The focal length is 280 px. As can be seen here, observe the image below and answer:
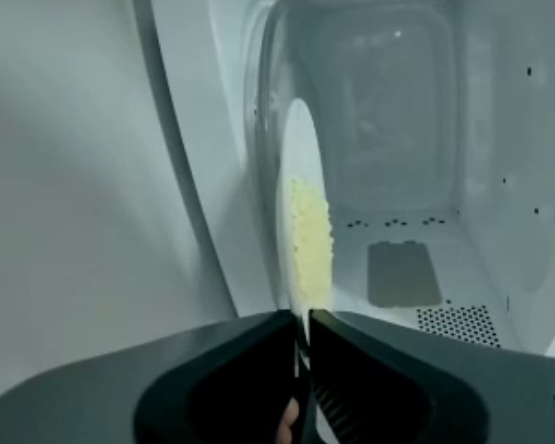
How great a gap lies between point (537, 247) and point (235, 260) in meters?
0.225

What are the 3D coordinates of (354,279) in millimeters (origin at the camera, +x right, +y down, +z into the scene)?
(80, 61, 287)

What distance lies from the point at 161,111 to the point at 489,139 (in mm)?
300

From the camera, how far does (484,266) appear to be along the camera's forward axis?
249 millimetres

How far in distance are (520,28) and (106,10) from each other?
27.5 centimetres

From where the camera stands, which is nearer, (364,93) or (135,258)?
(135,258)

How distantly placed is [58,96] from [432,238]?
35.2 cm

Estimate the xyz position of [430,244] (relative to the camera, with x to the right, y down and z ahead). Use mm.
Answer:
(176, 30, 299)

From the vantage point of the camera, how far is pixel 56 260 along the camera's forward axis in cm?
8.5

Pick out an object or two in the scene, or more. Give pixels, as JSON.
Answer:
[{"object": "plate", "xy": [303, 199]}]

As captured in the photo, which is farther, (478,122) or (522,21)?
(478,122)

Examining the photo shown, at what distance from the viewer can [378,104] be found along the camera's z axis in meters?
0.299

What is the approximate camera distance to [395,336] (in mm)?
79

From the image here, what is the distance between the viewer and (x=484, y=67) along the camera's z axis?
0.209 meters

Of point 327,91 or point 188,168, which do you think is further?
point 327,91

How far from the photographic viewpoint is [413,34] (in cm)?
24.8

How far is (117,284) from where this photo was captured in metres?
0.109

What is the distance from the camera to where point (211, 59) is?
0.342ft
